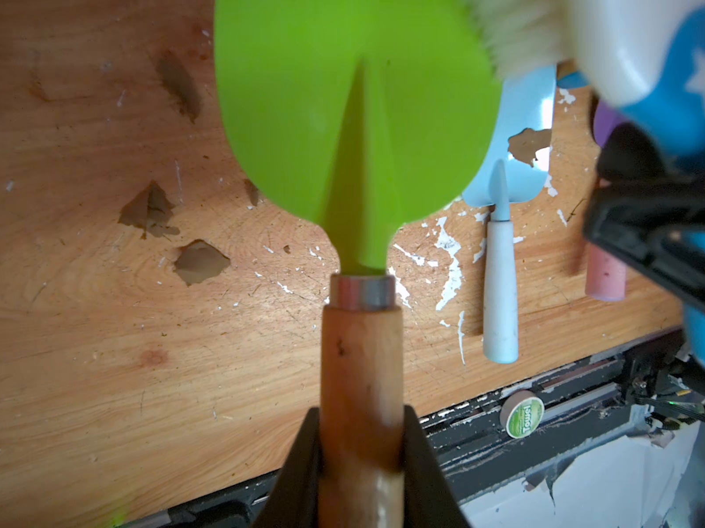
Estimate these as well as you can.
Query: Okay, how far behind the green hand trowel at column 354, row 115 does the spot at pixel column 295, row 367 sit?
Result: The depth of the spot at pixel column 295, row 367 minus the depth of the green hand trowel at column 354, row 115 comes out to 14.5 cm.
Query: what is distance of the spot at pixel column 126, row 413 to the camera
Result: The distance from the camera to the spot at pixel column 126, row 413 is 19.5 cm.
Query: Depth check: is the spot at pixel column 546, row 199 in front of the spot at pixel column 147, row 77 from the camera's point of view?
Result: no
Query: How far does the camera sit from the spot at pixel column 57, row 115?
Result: Seen from the camera, the spot at pixel column 57, row 115 lies at a depth of 14.3 cm.
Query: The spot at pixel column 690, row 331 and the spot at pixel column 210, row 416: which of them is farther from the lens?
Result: Out of the spot at pixel column 690, row 331 and the spot at pixel column 210, row 416, the one further from the camera is the spot at pixel column 210, row 416.
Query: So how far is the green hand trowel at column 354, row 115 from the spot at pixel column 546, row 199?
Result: In the real scene, the green hand trowel at column 354, row 115 and the spot at pixel column 546, row 199 are separated by 22.9 cm, point to point.
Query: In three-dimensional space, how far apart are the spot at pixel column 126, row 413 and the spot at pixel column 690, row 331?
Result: A straight line from the spot at pixel column 126, row 413 to the spot at pixel column 690, row 331 would be 28.5 cm long.
